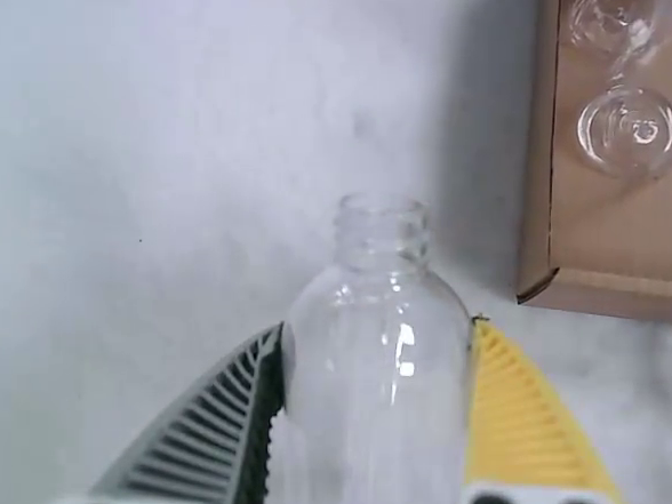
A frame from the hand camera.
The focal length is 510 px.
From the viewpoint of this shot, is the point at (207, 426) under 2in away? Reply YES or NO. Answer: NO
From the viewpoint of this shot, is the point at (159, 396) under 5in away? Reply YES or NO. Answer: NO
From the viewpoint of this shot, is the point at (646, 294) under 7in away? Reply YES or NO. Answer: YES
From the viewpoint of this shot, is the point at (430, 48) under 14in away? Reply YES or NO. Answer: YES
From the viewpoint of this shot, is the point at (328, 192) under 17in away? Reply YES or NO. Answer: YES
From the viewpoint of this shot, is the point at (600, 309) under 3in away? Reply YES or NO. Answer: NO
